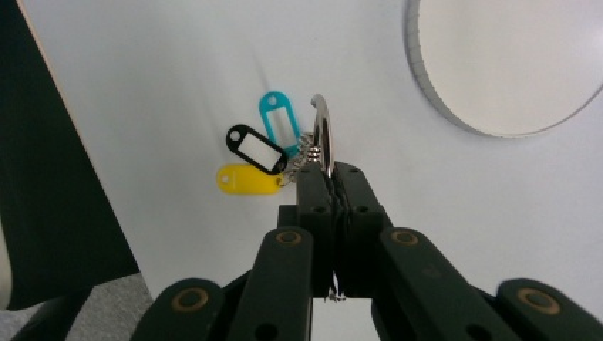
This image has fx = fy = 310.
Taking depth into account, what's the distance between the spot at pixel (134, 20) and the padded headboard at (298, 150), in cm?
I can't see the padded headboard here.

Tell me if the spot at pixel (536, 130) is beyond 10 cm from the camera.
yes

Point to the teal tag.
(275, 124)

